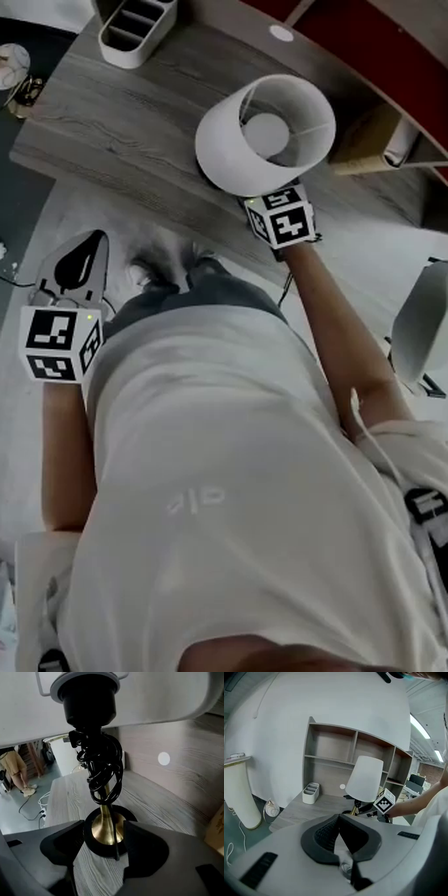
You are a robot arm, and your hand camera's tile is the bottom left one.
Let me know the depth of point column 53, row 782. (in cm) 40.4 centimetres.
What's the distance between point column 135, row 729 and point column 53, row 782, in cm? 54.7 centimetres.
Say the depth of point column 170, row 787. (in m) 0.271 metres.
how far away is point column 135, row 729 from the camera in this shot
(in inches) 12.1 inches.
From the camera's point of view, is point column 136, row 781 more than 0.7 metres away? No.
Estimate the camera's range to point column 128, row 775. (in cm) 40.5 centimetres.
